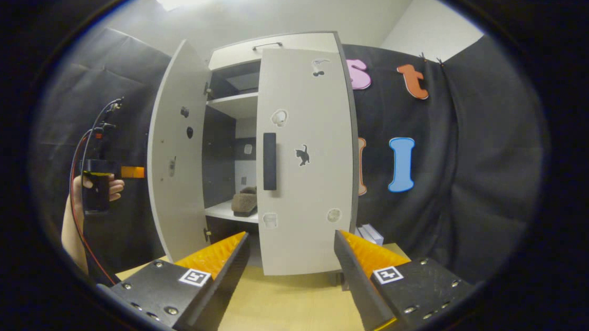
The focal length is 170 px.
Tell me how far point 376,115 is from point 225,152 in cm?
77.0

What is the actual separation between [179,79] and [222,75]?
0.263 meters

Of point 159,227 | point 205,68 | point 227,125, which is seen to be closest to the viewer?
point 159,227

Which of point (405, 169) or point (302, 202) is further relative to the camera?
point (405, 169)

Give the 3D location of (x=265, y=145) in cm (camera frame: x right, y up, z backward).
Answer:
(-6.3, 5.0, -36.1)

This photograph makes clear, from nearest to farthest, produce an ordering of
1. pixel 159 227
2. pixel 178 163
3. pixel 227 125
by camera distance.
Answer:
pixel 159 227 → pixel 178 163 → pixel 227 125

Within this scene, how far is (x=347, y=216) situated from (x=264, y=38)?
79.1 cm

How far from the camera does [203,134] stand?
0.539 m

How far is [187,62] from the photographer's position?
1.223 feet

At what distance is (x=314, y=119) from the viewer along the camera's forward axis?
41.0 cm

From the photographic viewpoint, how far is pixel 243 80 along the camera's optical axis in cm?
65.7

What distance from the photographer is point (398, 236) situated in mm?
796

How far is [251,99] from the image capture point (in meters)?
0.560

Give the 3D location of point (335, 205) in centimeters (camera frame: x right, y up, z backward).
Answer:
(10.9, -12.3, -43.1)

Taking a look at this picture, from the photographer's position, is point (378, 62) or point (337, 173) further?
point (378, 62)

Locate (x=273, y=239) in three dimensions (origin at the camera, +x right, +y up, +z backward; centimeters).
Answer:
(-5.3, -21.6, -39.7)

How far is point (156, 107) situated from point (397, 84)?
108.9cm

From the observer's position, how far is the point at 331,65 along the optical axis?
425 millimetres

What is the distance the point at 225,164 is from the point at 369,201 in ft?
2.462

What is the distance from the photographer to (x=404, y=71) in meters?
0.700

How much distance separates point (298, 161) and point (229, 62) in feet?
1.709

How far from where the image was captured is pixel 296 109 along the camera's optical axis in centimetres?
39.7

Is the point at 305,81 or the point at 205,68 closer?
the point at 305,81
